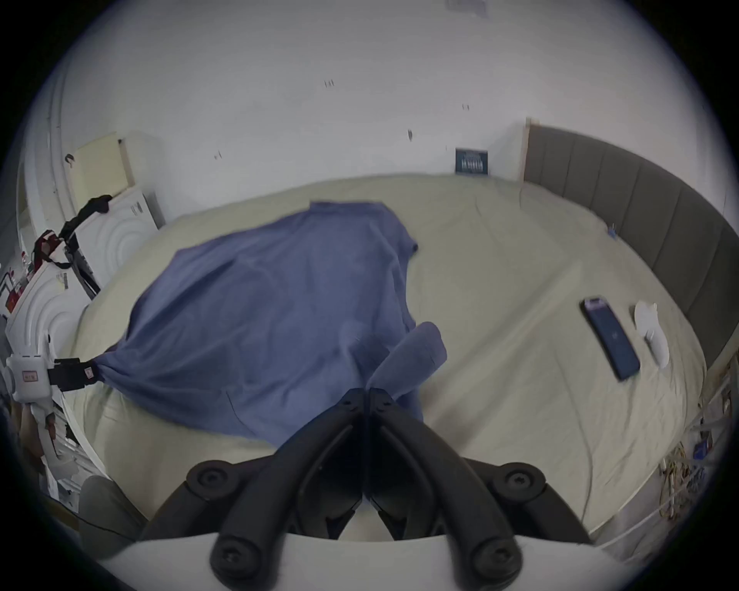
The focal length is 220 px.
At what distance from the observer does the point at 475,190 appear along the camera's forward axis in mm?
628

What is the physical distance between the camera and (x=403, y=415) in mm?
79

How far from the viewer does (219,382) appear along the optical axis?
0.205 meters

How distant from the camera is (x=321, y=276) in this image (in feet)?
1.066

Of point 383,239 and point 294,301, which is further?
point 383,239

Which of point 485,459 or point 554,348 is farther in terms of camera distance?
point 554,348

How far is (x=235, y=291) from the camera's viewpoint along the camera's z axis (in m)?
0.321

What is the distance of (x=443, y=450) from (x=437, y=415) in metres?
0.140

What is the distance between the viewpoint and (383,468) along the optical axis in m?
0.074

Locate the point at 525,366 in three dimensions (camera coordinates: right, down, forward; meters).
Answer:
(0.174, 0.079, 0.197)

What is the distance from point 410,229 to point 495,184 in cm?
56.7

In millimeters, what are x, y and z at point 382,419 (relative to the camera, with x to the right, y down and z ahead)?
(5, 48, 77)

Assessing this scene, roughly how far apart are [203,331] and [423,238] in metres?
0.411

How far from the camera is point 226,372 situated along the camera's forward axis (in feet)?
0.707

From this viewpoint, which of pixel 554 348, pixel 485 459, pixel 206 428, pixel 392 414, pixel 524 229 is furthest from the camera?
pixel 524 229

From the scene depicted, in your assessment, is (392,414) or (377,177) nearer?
(392,414)

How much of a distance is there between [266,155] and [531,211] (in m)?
1.127

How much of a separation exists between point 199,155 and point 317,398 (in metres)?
1.368

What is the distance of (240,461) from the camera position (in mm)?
146

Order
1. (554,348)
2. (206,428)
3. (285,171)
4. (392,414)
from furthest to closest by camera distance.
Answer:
(285,171) > (554,348) > (206,428) > (392,414)

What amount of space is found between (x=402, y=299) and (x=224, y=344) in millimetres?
246

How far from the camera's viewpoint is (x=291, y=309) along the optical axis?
0.927 ft

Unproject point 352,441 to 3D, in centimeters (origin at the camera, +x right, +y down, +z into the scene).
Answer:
(-0.7, 5.9, 7.7)
